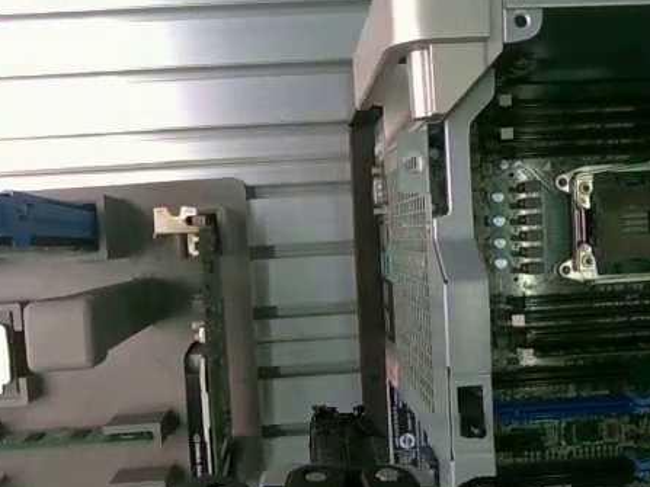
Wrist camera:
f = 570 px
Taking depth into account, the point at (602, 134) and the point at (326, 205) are 7.2 inches apart.
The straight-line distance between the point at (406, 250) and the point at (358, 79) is 3.8 inches.
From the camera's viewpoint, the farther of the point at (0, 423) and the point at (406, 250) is the point at (0, 423).
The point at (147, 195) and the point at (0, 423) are 7.0 inches apart.
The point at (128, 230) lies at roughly 14.4 inches from the camera.
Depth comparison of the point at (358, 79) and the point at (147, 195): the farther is the point at (147, 195).
